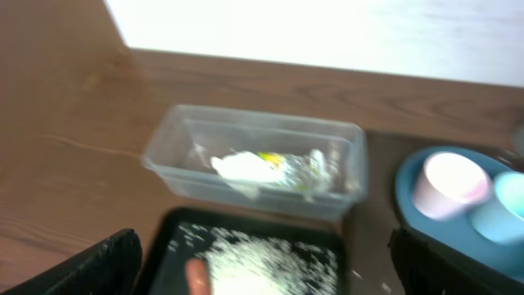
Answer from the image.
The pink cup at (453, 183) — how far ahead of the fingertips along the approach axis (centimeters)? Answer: 24.2 cm ahead.
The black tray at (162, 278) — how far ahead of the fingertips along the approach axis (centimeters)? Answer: 18.4 cm ahead.
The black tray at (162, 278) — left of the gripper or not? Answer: yes
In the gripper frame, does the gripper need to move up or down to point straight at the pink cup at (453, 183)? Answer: Move down.
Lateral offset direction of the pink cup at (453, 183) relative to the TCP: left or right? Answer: Going by the photo, right.
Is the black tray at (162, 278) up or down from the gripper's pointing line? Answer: Move down.
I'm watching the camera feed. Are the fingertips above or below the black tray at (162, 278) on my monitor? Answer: In the picture, the fingertips are above the black tray at (162, 278).
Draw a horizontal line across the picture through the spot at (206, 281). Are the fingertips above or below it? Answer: The fingertips appear above the spot at (206, 281) in the picture.
